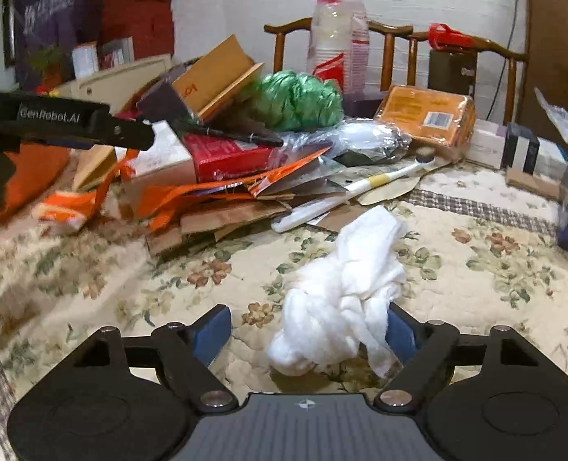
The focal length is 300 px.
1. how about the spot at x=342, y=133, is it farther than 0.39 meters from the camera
No.
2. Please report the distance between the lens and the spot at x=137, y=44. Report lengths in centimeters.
Approximately 122.4 centimeters.
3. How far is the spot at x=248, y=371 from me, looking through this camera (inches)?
Estimated at 5.4 inches.
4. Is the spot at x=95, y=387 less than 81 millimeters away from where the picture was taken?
Yes.
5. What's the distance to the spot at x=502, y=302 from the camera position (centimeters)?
The depth is 15.0 centimeters.
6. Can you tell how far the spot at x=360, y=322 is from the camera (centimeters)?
11.3 centimeters, roughly.
